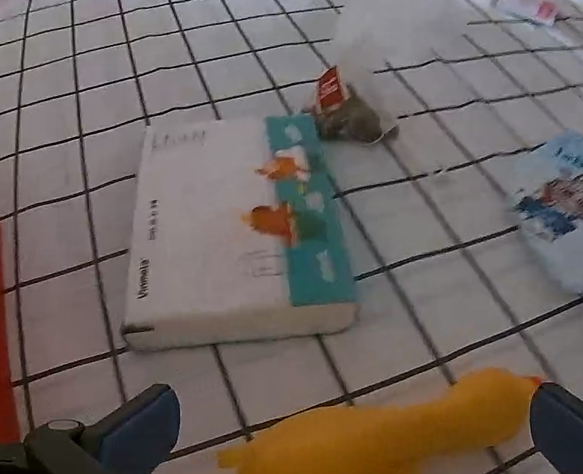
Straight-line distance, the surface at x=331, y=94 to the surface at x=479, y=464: 18.4 cm.
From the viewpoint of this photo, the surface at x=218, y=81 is 32.4 cm away.
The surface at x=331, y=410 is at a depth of 16.0 cm.
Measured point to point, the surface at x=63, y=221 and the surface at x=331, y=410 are 16.0 cm apart.
